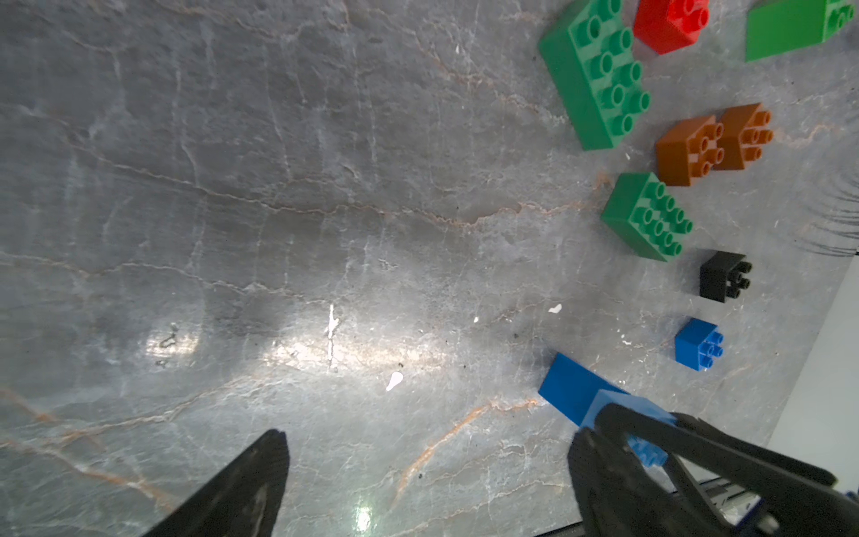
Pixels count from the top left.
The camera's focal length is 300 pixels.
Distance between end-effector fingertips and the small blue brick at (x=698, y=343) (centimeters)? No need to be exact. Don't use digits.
Thirty centimetres
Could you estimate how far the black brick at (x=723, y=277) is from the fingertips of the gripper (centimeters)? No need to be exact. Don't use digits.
Thirty-one centimetres
